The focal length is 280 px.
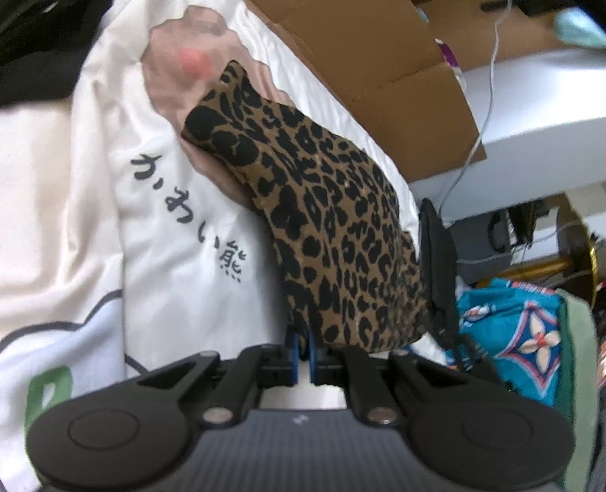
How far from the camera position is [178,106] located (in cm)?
14.2

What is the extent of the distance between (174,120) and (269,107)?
0.303 feet

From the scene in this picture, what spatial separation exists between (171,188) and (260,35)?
25.8 centimetres

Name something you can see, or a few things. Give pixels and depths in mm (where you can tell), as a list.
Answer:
- leopard-print garment (322, 223)
- white printed bedding (181, 235): 130 mm

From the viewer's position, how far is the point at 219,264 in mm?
146

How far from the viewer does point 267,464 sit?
0.141 feet

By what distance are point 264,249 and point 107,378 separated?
0.120 m

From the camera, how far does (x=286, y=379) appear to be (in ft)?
0.311

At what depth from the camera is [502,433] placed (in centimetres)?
4.1

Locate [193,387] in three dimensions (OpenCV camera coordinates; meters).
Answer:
(-0.030, 0.035, 0.070)

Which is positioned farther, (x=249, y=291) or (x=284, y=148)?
(x=284, y=148)

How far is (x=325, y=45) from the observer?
413 mm

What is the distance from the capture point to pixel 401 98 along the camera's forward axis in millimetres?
481

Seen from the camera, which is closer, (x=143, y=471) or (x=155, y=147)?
(x=143, y=471)

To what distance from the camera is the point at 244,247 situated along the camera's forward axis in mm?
164

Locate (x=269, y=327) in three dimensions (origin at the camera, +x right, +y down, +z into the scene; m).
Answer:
(-0.019, 0.037, 0.164)

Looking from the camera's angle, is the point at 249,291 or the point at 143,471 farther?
the point at 249,291

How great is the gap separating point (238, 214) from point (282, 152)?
0.058 metres
